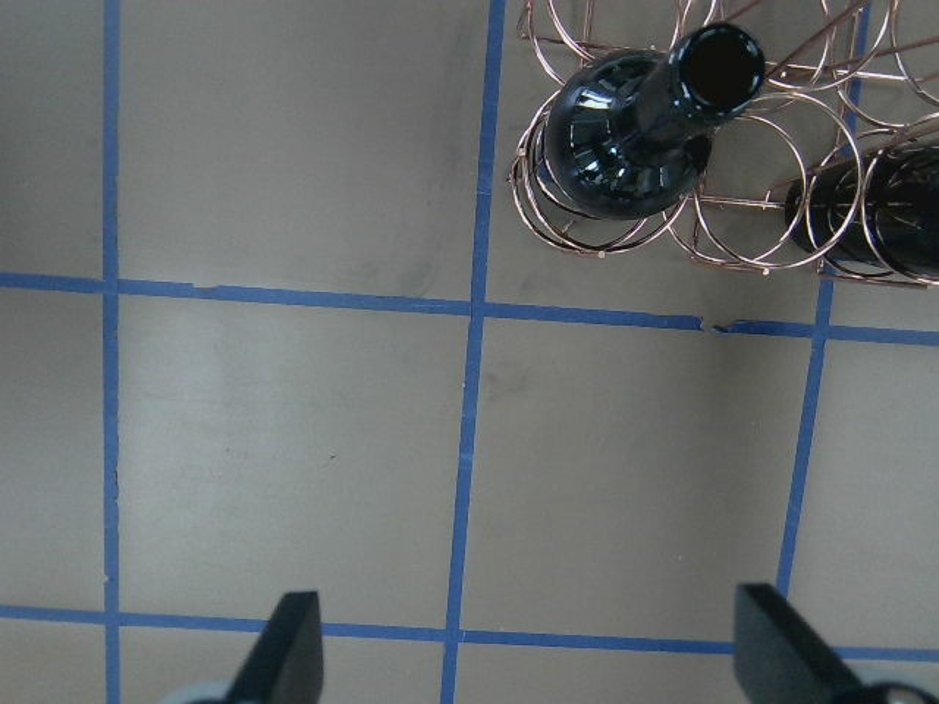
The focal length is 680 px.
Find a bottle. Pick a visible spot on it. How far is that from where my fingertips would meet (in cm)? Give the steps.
Where the fingertips would meet: at (524, 602), depth ≈ 16.0 cm
Bottle: at (634, 118), depth ≈ 24.7 cm
Forward = object depth - fingertip depth = 24.7 - 16.0 = 8.7 cm
Right of the fingertips ≈ 4.6 cm
Down from the fingertips ≈ -14.4 cm
Total distance = √(forward² + right² + down²) = √(8.7² + 4.6² + (-14.4)²) = 17.4 cm
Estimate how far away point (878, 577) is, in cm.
49.5
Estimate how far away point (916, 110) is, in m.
0.446
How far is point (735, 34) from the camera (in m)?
0.195
